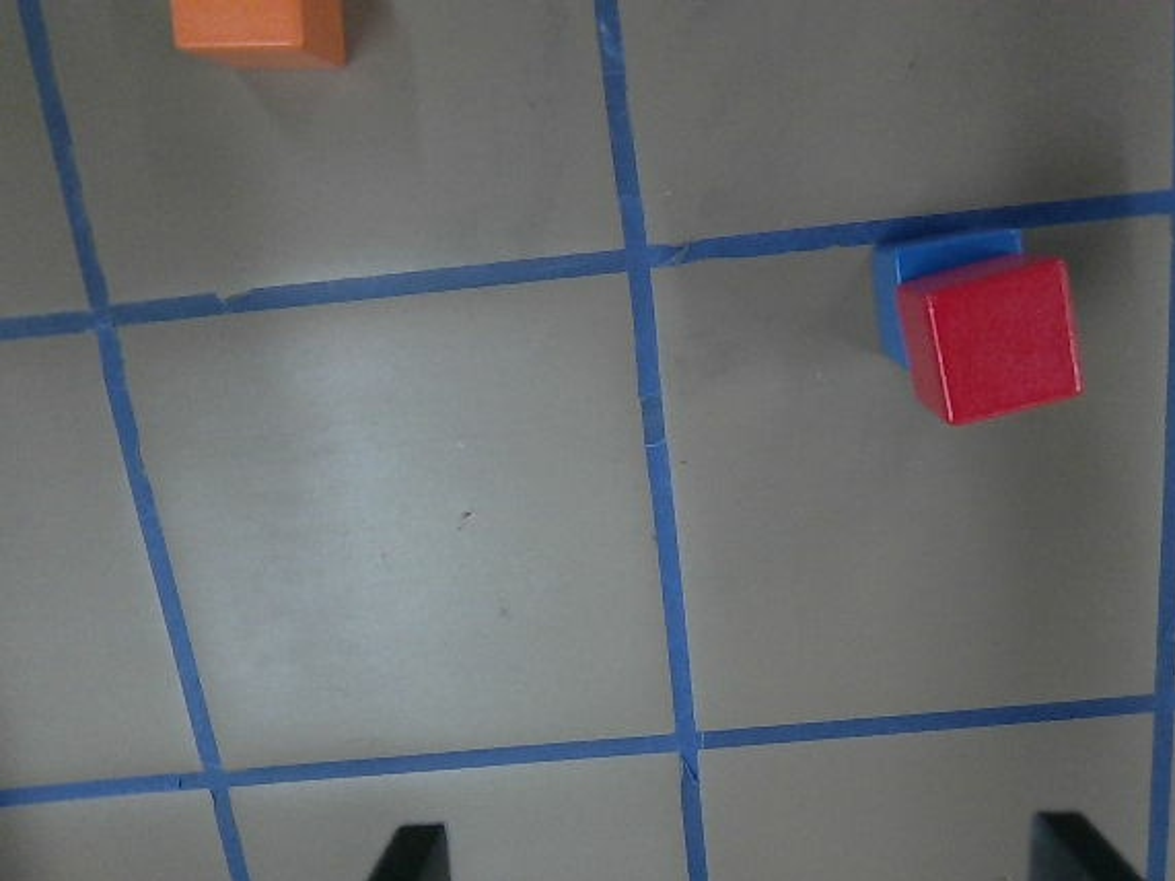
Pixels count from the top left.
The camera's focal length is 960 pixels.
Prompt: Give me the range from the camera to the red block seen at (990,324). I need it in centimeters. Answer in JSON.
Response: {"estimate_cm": 33.7}

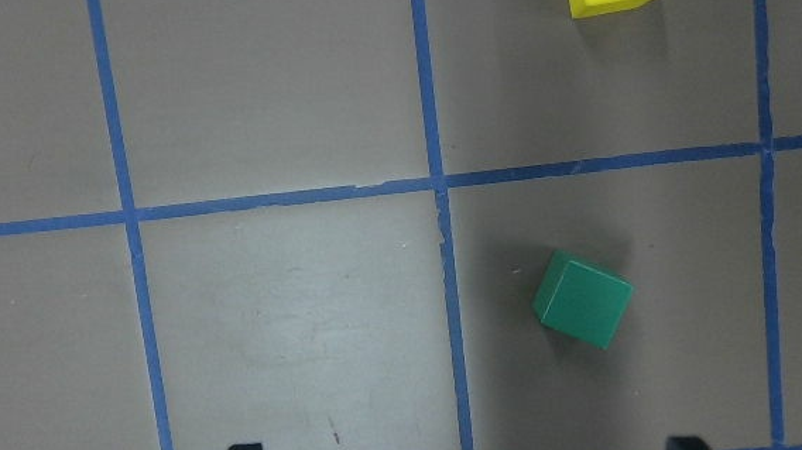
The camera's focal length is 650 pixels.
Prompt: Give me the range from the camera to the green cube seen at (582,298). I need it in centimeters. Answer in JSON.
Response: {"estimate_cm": 44.9}

